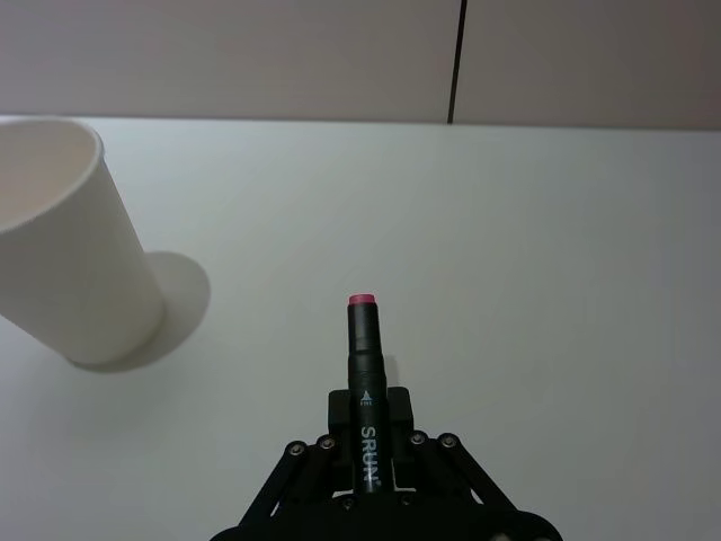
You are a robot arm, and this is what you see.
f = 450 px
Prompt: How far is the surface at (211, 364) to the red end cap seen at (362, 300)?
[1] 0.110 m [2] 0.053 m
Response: 1

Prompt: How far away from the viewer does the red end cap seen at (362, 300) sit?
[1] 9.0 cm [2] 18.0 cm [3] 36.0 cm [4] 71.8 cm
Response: 2

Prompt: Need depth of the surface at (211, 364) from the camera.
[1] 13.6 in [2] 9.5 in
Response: 2

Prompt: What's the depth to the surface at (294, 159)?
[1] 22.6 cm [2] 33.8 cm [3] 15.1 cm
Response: 2

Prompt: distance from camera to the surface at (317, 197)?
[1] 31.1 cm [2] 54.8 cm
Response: 1

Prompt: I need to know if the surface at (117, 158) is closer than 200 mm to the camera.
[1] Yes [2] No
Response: 2

